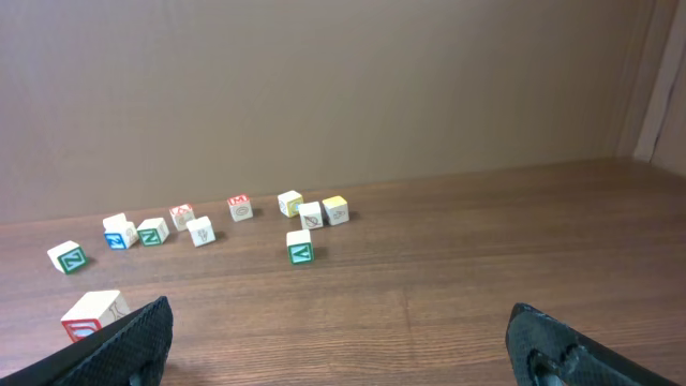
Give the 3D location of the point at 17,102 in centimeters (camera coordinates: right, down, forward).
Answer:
(-52.5, -14.6, 56.2)

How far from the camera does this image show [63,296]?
424 millimetres

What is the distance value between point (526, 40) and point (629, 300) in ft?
1.330

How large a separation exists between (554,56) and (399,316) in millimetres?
497

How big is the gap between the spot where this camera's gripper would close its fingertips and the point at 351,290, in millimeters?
299

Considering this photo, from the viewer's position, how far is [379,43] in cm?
53.9

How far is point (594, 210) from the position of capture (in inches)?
18.90

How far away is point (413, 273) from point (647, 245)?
27.8 centimetres

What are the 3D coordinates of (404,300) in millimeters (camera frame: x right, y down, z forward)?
(67, 113, 361)

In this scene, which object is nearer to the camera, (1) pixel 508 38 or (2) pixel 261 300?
(2) pixel 261 300

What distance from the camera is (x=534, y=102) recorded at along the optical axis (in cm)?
58.8

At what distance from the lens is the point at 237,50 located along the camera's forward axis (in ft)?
1.760

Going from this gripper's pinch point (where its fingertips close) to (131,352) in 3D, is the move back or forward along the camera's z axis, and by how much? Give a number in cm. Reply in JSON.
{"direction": "back", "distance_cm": 1.8}

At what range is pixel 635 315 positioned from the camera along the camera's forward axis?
12.40 inches

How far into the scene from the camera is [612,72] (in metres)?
0.571

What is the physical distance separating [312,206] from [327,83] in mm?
205

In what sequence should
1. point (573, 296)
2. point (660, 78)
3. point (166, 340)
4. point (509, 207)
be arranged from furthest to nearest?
point (660, 78) → point (509, 207) → point (573, 296) → point (166, 340)

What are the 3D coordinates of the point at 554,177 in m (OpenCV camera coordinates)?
(0.365, -0.025, 0.587)

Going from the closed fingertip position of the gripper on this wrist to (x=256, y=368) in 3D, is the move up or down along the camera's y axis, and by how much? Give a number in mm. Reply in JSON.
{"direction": "down", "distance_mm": 120}

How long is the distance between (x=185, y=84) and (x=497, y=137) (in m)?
0.536

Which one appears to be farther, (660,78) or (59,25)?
(660,78)

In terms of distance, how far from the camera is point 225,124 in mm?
588

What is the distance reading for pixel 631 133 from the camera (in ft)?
2.027

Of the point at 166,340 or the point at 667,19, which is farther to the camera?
the point at 667,19

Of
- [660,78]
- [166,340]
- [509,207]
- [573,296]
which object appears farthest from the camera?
[660,78]

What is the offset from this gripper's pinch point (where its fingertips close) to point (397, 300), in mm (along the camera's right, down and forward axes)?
(60, 78, 267)

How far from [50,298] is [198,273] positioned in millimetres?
179
